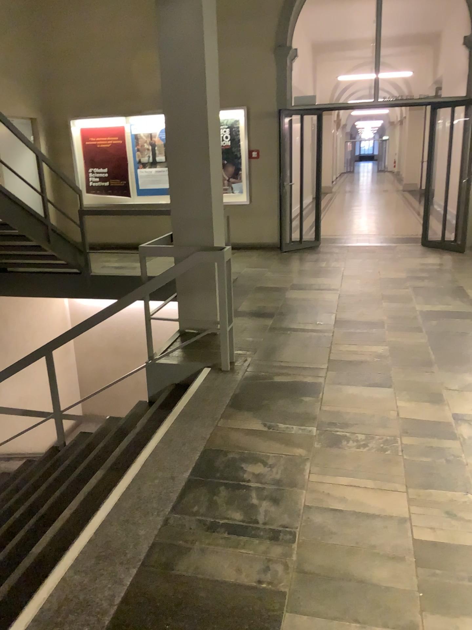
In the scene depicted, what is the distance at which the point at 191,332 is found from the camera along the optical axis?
438 cm

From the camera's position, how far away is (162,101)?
14.0 ft

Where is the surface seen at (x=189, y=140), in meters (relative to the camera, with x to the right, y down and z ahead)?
(-0.37, -1.37, 4.27)

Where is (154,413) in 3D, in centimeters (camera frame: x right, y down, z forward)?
(-55, 72, 359)

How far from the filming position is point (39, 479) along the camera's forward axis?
11.7 ft

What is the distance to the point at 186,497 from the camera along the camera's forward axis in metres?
2.43

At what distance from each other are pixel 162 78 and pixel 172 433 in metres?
2.81

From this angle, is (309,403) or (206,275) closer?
(309,403)

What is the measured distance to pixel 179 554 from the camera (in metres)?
2.08

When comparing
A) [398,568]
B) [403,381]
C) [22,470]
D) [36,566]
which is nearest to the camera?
[398,568]

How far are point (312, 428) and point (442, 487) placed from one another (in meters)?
0.79

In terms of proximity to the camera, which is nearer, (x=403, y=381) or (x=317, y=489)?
(x=317, y=489)

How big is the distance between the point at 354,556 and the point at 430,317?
3178 millimetres

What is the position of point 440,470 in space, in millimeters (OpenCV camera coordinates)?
(1005, 793, 2559)

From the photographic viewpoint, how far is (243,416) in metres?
3.19

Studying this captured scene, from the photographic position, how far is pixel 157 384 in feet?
13.2

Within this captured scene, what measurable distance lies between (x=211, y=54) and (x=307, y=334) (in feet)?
7.99

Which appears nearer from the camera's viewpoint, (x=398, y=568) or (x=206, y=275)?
(x=398, y=568)

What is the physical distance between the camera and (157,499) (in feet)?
7.94

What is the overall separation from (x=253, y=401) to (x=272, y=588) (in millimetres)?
1531

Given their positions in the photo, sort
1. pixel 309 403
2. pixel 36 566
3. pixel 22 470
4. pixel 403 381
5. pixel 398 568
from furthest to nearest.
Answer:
1. pixel 22 470
2. pixel 403 381
3. pixel 309 403
4. pixel 36 566
5. pixel 398 568

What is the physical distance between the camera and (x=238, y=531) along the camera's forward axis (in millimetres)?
2195

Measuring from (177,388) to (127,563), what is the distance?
1966 millimetres
